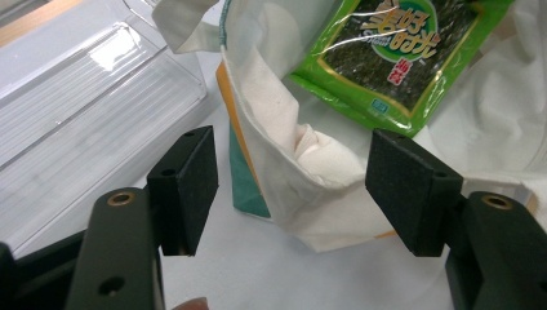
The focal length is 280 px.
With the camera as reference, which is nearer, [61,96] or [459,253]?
[459,253]

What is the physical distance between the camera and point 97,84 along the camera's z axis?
0.28 m

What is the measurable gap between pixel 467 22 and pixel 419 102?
0.07m

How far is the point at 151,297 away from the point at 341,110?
0.680 feet

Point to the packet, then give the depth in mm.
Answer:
(394, 58), 214 mm

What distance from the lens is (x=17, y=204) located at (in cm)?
22.8

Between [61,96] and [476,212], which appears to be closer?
[476,212]

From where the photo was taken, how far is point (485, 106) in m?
0.23

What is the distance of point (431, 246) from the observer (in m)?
0.08

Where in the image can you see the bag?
[316,187]

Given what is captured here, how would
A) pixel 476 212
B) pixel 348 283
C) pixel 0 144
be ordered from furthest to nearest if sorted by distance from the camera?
pixel 0 144, pixel 348 283, pixel 476 212

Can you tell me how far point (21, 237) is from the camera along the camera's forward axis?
21.7 centimetres

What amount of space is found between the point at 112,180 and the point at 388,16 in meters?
0.26

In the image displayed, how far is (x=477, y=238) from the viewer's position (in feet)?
0.21

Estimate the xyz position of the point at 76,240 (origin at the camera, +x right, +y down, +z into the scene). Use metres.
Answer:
(-0.050, 0.022, 0.070)

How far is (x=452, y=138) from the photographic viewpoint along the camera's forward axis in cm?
23.5

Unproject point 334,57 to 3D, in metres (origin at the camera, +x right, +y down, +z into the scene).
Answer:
(0.048, -0.077, 0.220)

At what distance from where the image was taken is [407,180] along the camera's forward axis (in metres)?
0.09

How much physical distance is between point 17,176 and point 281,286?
242 millimetres
